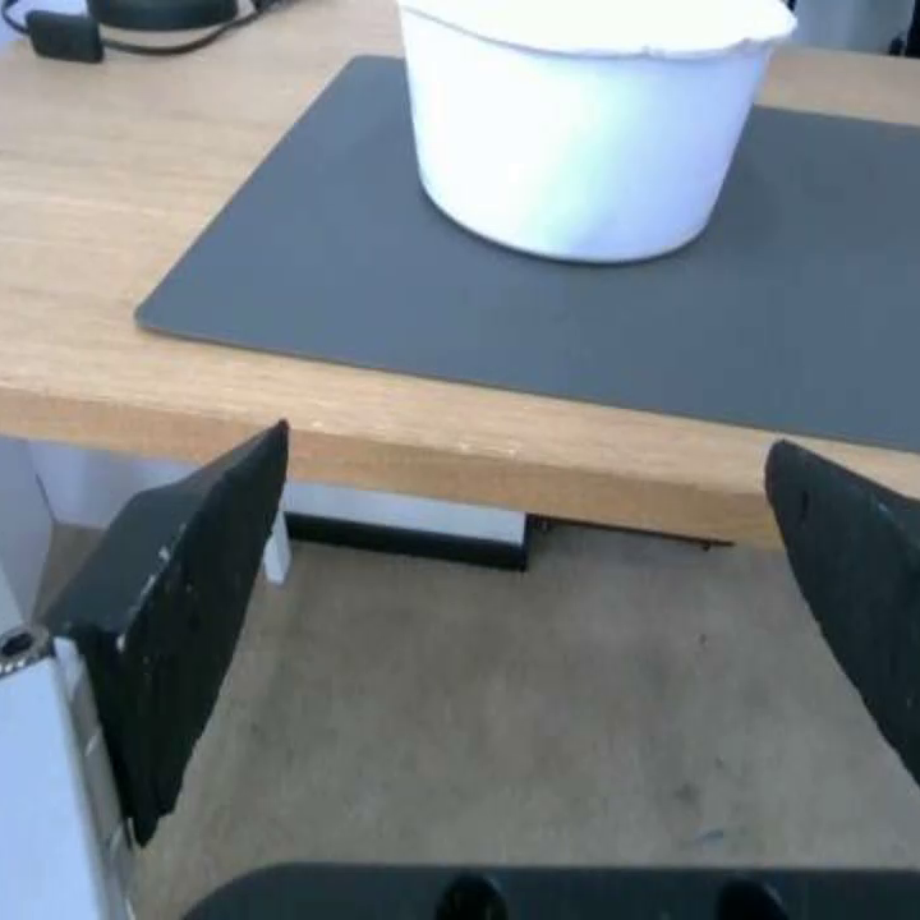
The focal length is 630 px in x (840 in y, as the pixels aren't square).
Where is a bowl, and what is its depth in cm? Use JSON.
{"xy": [587, 129], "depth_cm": 29.6}
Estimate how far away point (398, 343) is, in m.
0.291
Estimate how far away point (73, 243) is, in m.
0.332
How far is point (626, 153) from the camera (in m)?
0.303
